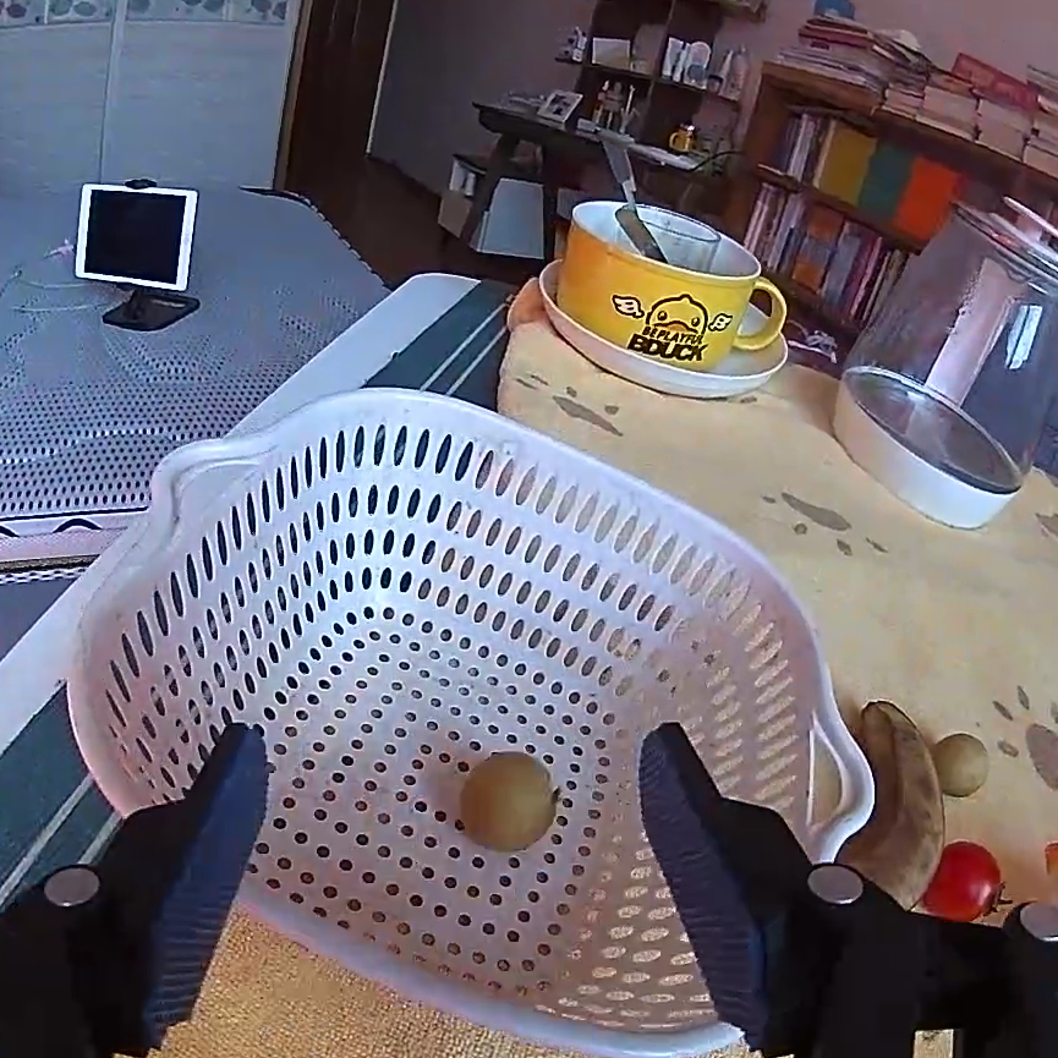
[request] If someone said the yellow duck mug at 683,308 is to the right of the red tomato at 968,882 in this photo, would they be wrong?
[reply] yes
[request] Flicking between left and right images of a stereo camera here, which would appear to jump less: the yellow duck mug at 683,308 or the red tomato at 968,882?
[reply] the yellow duck mug
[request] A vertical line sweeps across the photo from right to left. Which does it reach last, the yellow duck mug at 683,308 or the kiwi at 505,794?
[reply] the kiwi
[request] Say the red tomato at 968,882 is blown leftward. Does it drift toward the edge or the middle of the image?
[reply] the middle
